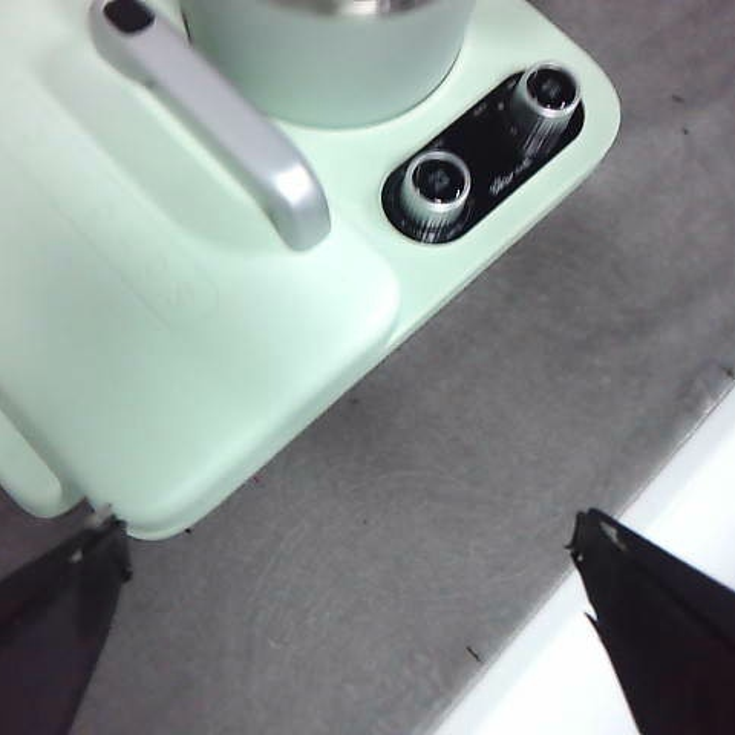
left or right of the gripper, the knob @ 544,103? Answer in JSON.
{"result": "right"}
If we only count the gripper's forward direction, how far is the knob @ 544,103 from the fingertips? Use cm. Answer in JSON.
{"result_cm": 28.4}
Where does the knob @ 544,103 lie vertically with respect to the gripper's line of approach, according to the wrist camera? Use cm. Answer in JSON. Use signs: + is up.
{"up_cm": 7.3}
